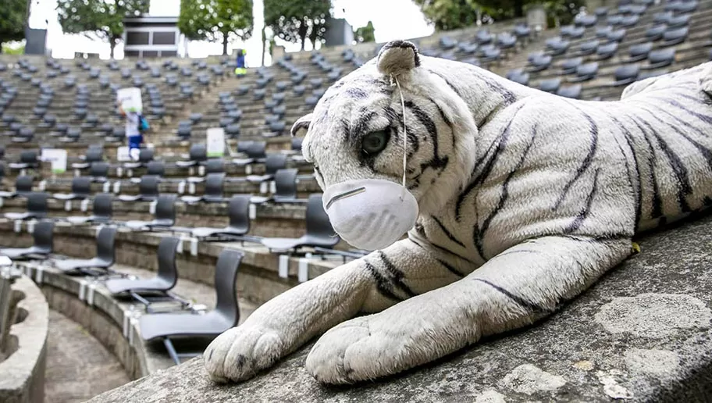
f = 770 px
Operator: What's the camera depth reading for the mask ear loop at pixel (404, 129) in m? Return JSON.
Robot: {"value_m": 0.995}
